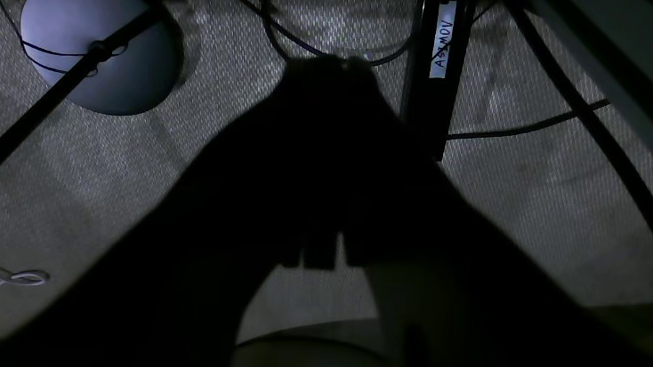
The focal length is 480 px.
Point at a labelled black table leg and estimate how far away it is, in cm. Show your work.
Position in the image: (440, 43)
Opposite edges: (418, 23), (470, 31)
Size in the image = √((470 − 418)² + (31 − 23)²) = 53 px
Physical size ≈ 6.4 cm
Depth = focal length × physical size / size in the image = 480 × 6.4 / 53 = 58.0 cm
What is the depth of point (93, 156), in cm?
88.2
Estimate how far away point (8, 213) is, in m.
0.989
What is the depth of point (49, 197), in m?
0.952
